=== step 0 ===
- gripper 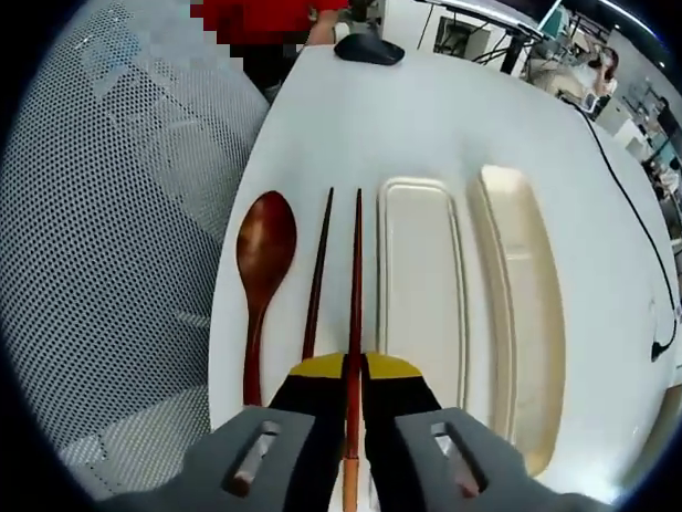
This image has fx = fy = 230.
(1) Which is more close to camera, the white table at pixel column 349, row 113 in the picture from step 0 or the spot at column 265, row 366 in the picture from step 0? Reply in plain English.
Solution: The spot at column 265, row 366 in the picture from step 0, by the look of it.
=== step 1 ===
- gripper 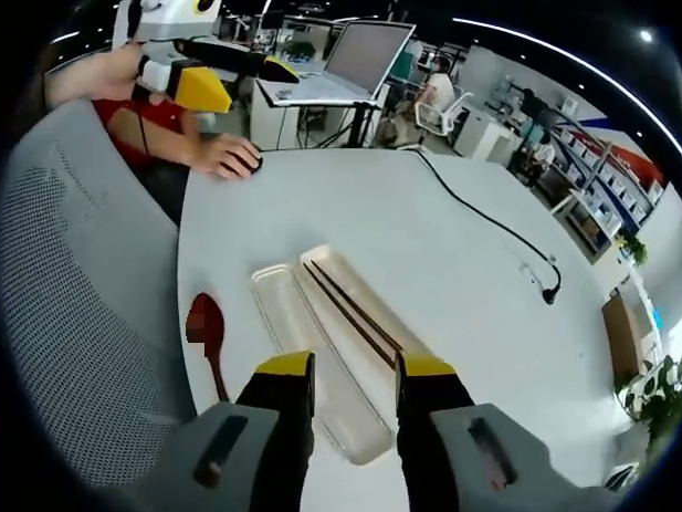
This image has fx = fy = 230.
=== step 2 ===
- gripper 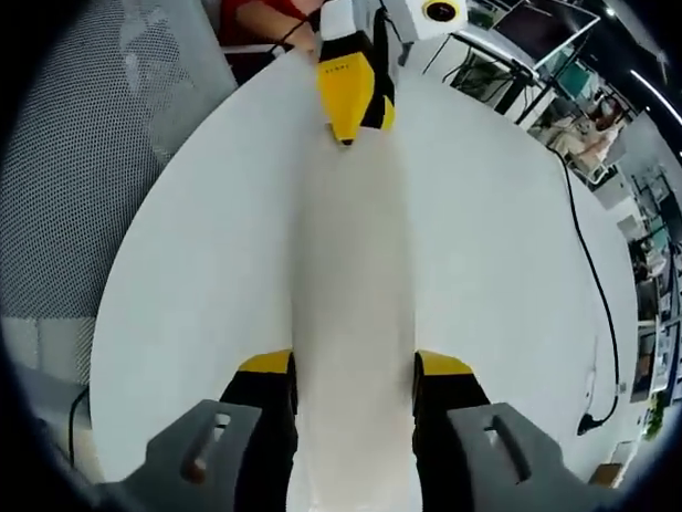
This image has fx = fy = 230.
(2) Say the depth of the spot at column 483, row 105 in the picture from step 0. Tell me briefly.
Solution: Approximately 202 millimeters.
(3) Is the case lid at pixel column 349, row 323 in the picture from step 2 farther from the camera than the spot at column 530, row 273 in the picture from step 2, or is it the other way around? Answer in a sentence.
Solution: The spot at column 530, row 273 in the picture from step 2 is the more distant one.
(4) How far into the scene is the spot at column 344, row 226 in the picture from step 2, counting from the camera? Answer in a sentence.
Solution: That's 107 millimeters.
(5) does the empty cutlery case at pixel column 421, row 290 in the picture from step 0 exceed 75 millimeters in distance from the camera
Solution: Yes
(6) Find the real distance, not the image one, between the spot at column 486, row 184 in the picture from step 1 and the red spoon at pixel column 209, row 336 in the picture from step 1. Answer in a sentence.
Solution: The distance is about 798 millimeters.
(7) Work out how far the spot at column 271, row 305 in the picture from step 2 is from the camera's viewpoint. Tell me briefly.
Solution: Maybe 143 millimeters.
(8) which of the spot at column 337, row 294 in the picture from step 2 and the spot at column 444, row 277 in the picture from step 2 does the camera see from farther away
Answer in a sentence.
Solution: The spot at column 444, row 277 in the picture from step 2, it's more distant.
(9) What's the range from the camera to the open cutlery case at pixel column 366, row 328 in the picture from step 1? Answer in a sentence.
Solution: That's 252 millimeters.
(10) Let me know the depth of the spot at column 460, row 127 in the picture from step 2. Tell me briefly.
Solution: About 254 millimeters.
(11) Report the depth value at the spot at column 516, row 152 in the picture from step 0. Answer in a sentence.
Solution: It's roughly 174 millimeters from the lens.
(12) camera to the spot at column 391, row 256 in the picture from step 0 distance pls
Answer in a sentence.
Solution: Its depth is about 142 millimeters.
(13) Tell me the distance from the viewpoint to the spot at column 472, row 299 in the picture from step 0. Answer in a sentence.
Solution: It's about 129 millimeters away.
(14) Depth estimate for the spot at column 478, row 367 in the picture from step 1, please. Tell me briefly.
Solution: 238 millimeters.
